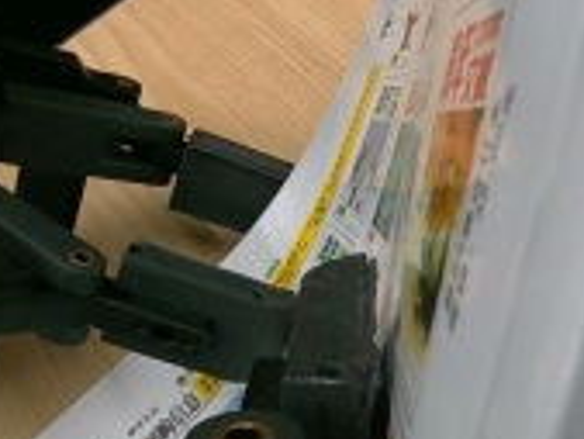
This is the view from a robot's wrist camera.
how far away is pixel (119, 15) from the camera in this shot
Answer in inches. 14.2 inches
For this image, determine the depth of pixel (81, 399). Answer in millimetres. 229 millimetres
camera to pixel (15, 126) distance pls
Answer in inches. 8.1 inches
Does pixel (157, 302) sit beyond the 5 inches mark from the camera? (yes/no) yes
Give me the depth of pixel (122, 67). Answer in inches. 13.1 inches
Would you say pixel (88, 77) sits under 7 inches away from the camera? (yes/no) no
